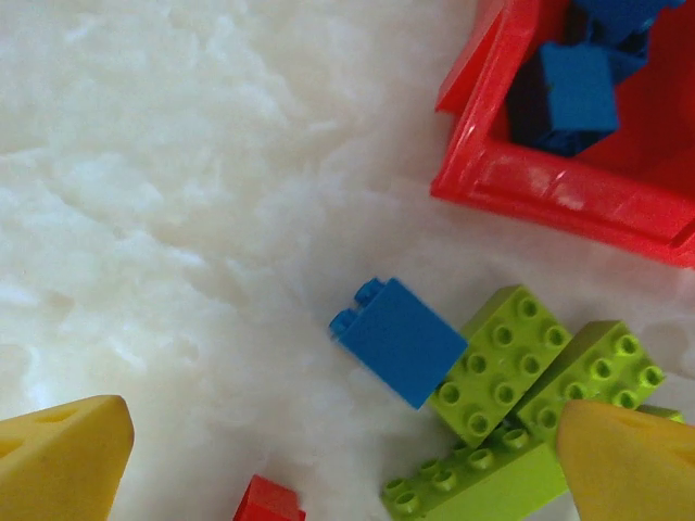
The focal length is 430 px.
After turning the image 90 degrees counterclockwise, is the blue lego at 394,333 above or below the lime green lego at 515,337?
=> below
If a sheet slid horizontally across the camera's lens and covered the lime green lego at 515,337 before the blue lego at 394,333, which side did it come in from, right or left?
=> right
